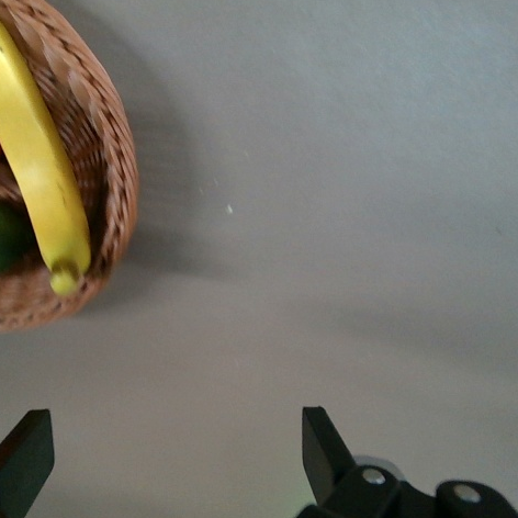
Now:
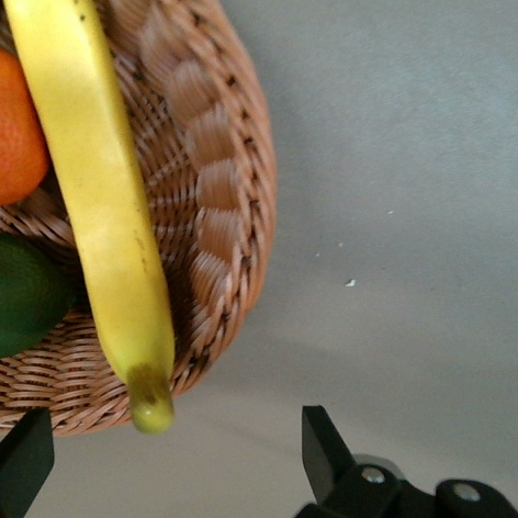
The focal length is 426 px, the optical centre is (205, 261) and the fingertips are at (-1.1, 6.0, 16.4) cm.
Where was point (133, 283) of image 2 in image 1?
[57, 213]
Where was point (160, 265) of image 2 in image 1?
[80, 204]
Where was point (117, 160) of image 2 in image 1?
[40, 135]
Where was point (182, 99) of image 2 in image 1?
[79, 93]
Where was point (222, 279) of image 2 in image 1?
[112, 207]
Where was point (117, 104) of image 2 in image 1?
[36, 100]
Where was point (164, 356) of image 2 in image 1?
[80, 258]
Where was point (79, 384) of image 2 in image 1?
[42, 295]
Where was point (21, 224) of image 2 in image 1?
out of view
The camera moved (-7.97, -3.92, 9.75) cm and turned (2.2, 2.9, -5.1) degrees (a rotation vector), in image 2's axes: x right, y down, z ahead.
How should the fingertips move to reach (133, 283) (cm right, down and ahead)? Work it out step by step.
Match in image 1: (57, 213)
Lens distortion: small
With the camera's turn undone = (57, 213) rotated by (-2.2, -2.9, 5.1) degrees = (37, 215)
Disparity in x = 37 − 133 = -96 px
Pixels from centre = 37 − 205 = -168 px
Depth = (focal length × move right − pixels from centre × move ahead) ÷ disparity = (426 × (-7.97) − (-168) × 9.75) ÷ (-96) = (-3395.22 − (-1638)) ÷ (-96) = -1757.22 ÷ (-96) = 18.3 cm
Right of the camera = (x − centre x) × depth ÷ focal length = (133 − 205) × 18.3 ÷ 426 = -3.1 cm
Down from the camera = (y − centre y) × depth ÷ focal length = (283 − 261) × 18.3 ÷ 426 = 0.9 cm
Offset = (right, down, depth) − fingertips = (-3.1, 0.9, 18.3) − (-1.1, 6.0, 16.4) = (-2.0, -5.1, 1.9) cm
If I closed now, would that point be between the fingertips? no
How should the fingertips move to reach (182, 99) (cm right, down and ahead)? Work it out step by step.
Match in image 1: (79, 93)
Lens distortion: small
With the camera's turn undone = (79, 93) rotated by (-2.2, -2.9, 5.1) degrees = (72, 98)
Disparity in x = 72 − 182 = -110 px
Pixels from centre = 72 − 205 = -133 px
Depth = (focal length × move right − pixels from centre × move ahead) ÷ disparity = (426 × (-7.97) − (-133) × 9.75) ÷ (-110) = (-3395.22 − (-1296.75)) ÷ (-110) = -2098.47 ÷ (-110) = 19.1 cm
Right of the camera = (x − centre x) × depth ÷ focal length = (182 − 205) × 19.1 ÷ 426 = -1.0 cm
Down from the camera = (y − centre y) × depth ÷ focal length = (99 − 261) × 19.1 ÷ 426 = -7.3 cm
Offset = (right, down, depth) − fingertips = (-1.0, -7.3, 19.1) − (-1.1, 6.0, 16.4) = (0.1, -13.3, 2.7) cm
If I closed now, would that point be between the fingertips? no
